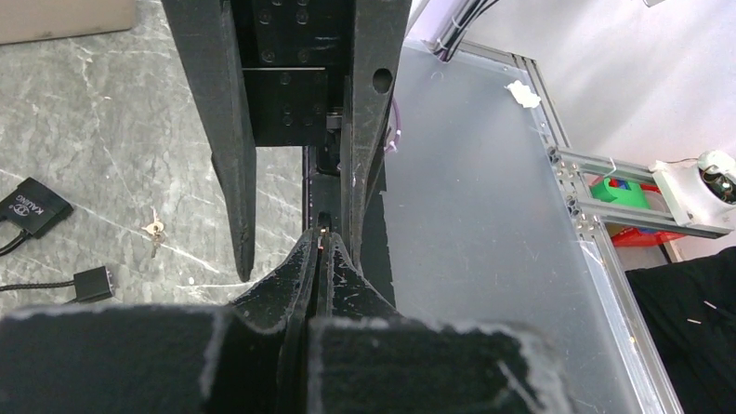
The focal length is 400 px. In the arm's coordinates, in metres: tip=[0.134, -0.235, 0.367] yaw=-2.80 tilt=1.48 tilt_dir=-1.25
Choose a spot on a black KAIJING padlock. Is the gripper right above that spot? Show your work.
Black KAIJING padlock: pixel (33, 208)
Where the gripper would land: (239, 382)
Error right in the image ≈ -0.247 m
Error up in the image ≈ 0.151 m
Image right, in the arm's axes = (cos(yaw), sin(yaw)) = (cos(-2.80), sin(-2.80)) = (-0.942, -0.335)
Image up, in the arm's axes = (-sin(yaw), cos(yaw)) = (0.335, -0.942)
Move = error right · image right + error up · image up = -0.247 · (-0.942, -0.335) + 0.151 · (0.335, -0.942) = (0.283, -0.059) m
Goal = tip + move = (0.134, -0.235) + (0.283, -0.059) = (0.417, -0.294) m
Distance to move = √(0.283² + (-0.059)²) = 0.289 m
Lined up (within 0.02 m)? 0.289 ≥ 0.02, so no
